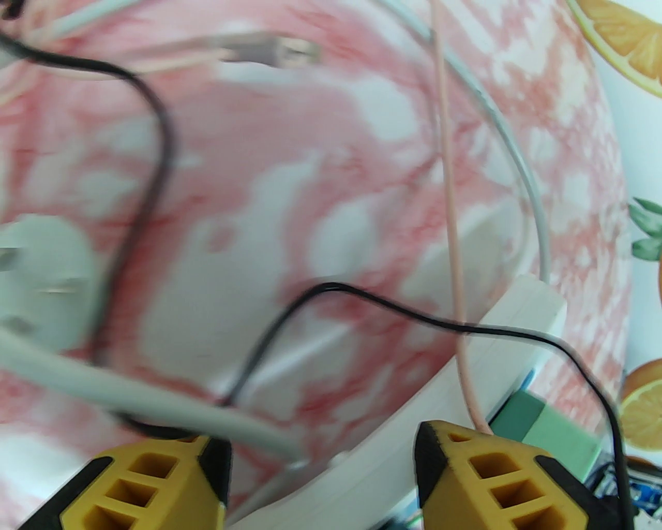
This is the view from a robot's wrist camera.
[request] I need to center on the green block. Shift left or right?
[reply] right
[request] Say how far the tool tip is from the power strip at [355, 494]. In mm, please.
[reply] 32 mm
[request] For the tool to point directly at the green block, does it move up or down in the camera picture?
[reply] down
[request] How far from the camera would you say the green block is? In mm, please.
[reply] 106 mm
